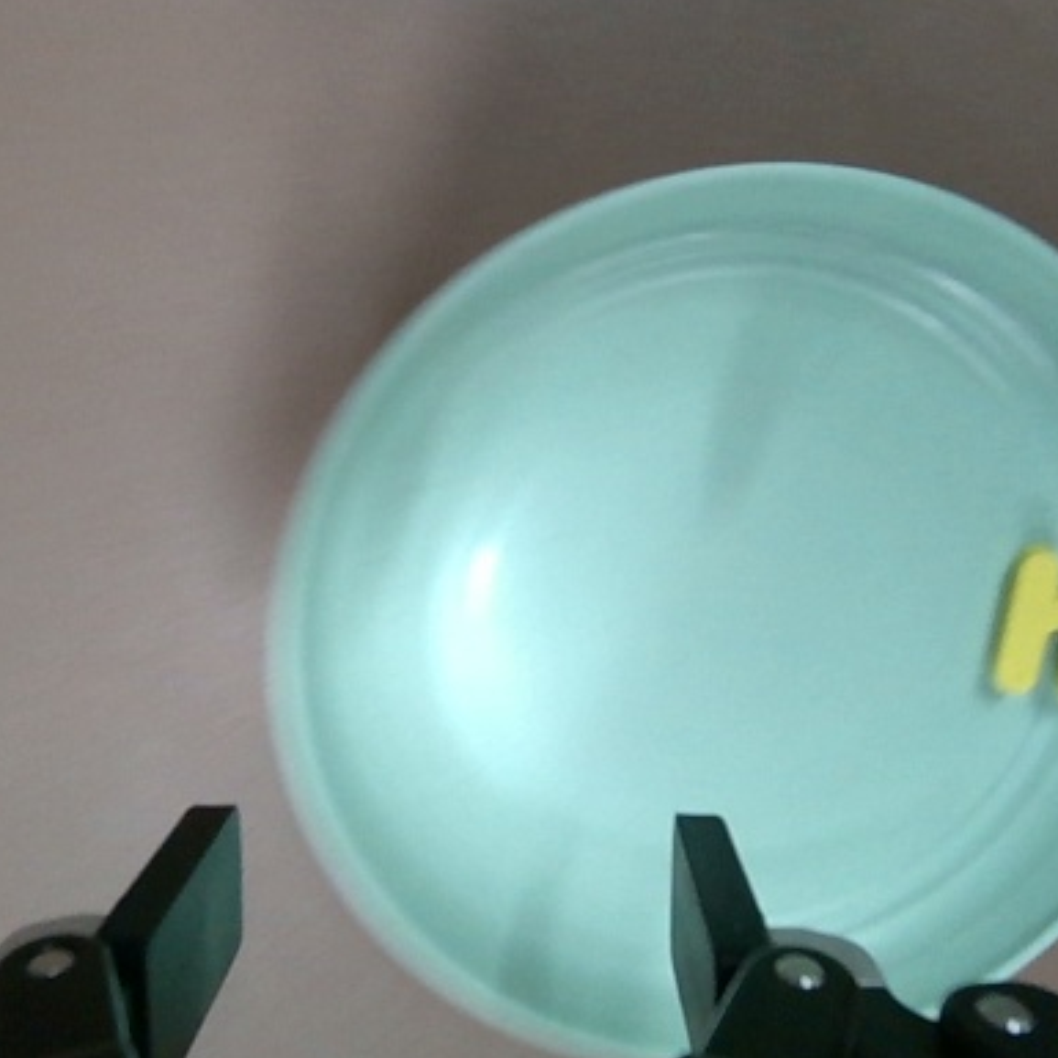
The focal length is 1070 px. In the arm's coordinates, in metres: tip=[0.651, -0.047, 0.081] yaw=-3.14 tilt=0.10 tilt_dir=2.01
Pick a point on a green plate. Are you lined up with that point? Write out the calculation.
Green plate: at (669, 523)
Spot straight below the gripper: (461, 694)
Offset right in the image ≈ 0.047 m
Offset up in the image ≈ 0.039 m
Image right, in the arm's axes = (cos(yaw), sin(yaw)) = (cos(-3.14), sin(-3.14)) = (-1.000, -0.002)
Image up, in the arm's axes = (-sin(yaw), cos(yaw)) = (0.002, -1.000)
Move = offset right * image right + offset up * image up = 0.047 * (-1.000, -0.002) + 0.039 * (0.002, -1.000) = (-0.047, -0.039) m
Target = tip + move = (0.651, -0.047) + (-0.047, -0.039) = (0.604, -0.086) m
Length of the move = sqrt((-0.047)^2 + (-0.039)^2) = 0.061 m
Lined up (within 0.02 m)? 0.061 >= 0.02, so no
